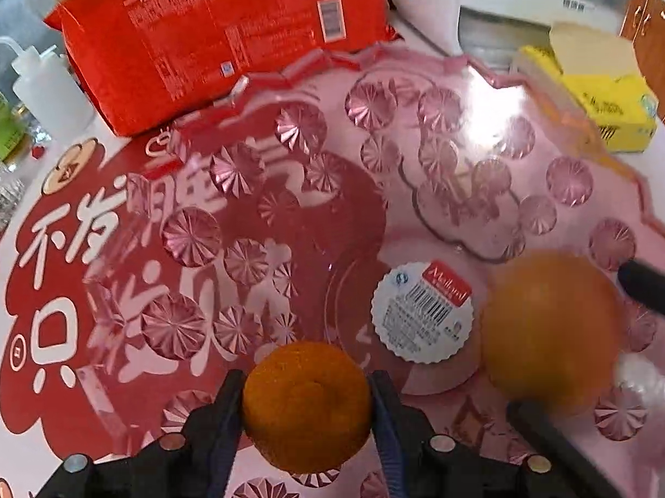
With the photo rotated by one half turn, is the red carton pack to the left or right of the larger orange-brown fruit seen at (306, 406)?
right
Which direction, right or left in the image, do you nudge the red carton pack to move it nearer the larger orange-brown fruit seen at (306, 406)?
right
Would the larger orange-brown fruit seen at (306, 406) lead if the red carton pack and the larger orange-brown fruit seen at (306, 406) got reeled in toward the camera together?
yes
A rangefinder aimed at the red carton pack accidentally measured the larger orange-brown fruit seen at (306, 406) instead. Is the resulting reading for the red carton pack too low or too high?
too low
